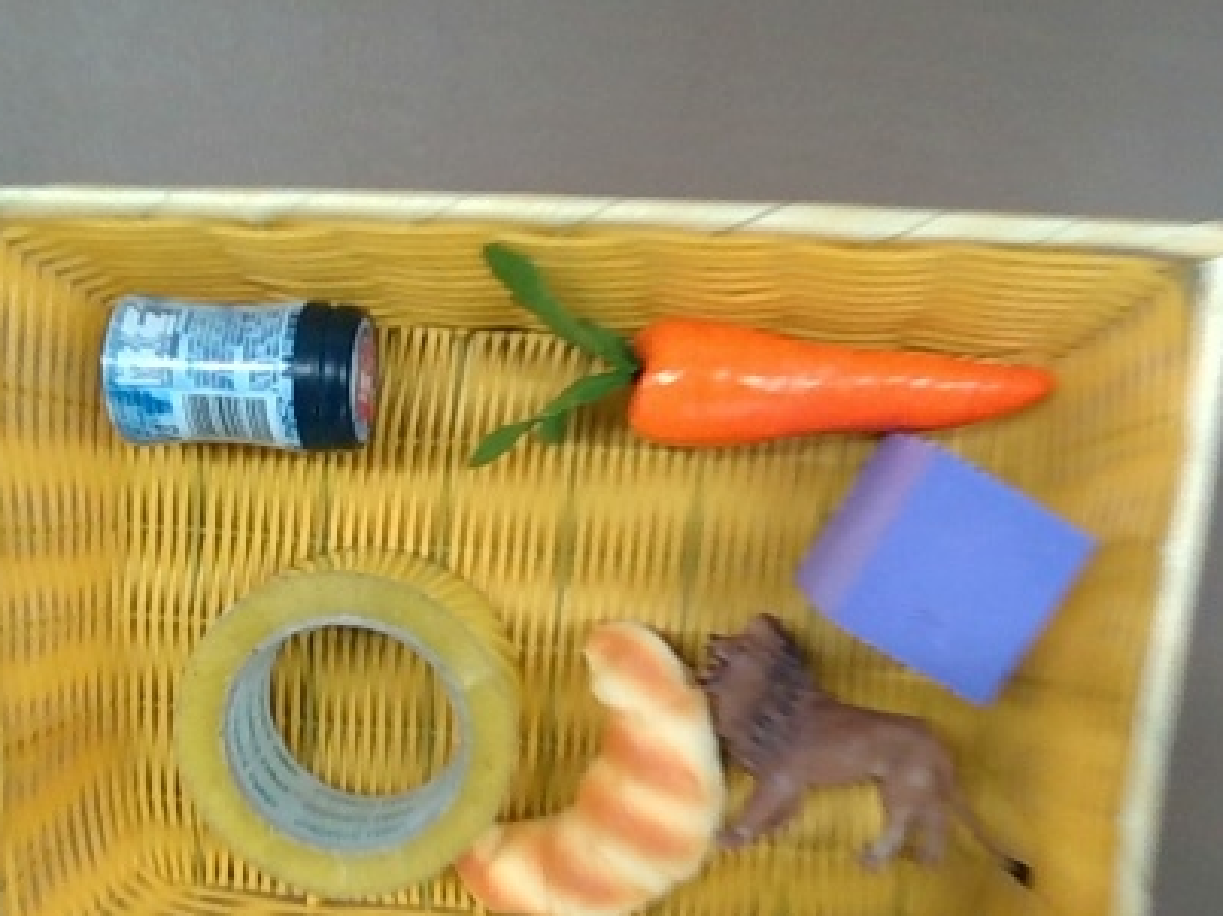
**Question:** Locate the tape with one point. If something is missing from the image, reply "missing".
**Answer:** (x=223, y=750)

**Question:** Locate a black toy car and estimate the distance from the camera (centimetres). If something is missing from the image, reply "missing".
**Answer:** missing

